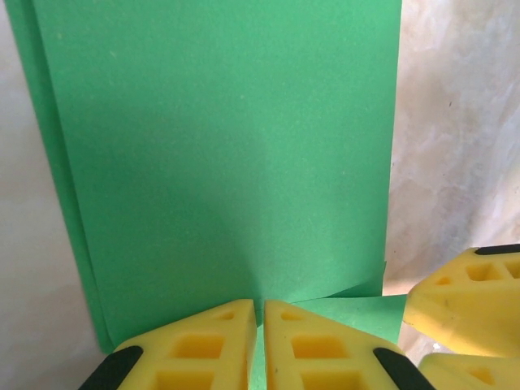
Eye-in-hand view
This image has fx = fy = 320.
Query: Tell me the distance from the camera to the spot at pixel (x=227, y=270). [inches]
Result: 3.3 inches
Query: Which is nearer in depth, the green paper near (x=219, y=162) or the spot at pixel (x=416, y=130)?
Result: the green paper near (x=219, y=162)
Query: What's the distance from my viewpoint to the spot at pixel (x=242, y=171)? [inches]
Result: 3.1 inches
Query: Which one's further back, the spot at pixel (x=458, y=222) or the spot at pixel (x=24, y=299)?
Result: the spot at pixel (x=458, y=222)
